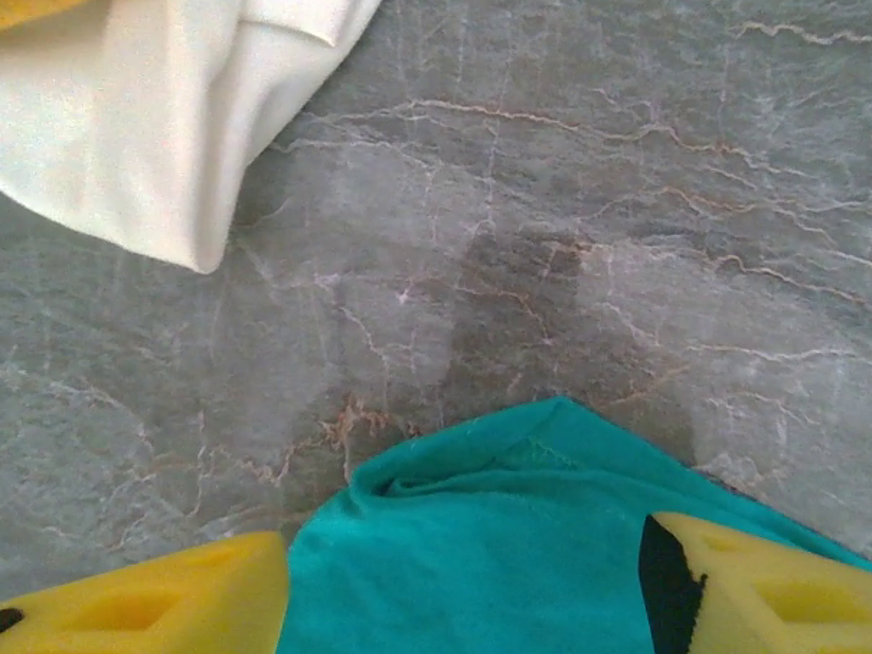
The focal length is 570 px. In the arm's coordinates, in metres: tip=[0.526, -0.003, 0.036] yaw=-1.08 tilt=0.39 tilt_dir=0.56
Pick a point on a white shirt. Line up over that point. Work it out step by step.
White shirt: pixel (159, 117)
Spot straight below the gripper: (464, 512)
Error right in the picture ≈ -0.050 m
Error up in the picture ≈ 0.071 m
Picture right, in the arm's axes = (cos(yaw), sin(yaw)) = (cos(-1.08), sin(-1.08)) = (0.471, -0.882)
Picture up, in the arm's axes = (-sin(yaw), cos(yaw)) = (0.882, 0.471)
Move = error right · picture right + error up · picture up = -0.050 · (0.471, -0.882) + 0.071 · (0.882, 0.471) = (0.039, 0.078) m
Target = tip + move = (0.526, -0.003) + (0.039, 0.078) = (0.565, 0.075) m
Length of the move = √(0.039² + 0.078²) = 0.087 m
Already lined up (within 0.02 m)? 0.087 ≥ 0.02, so no
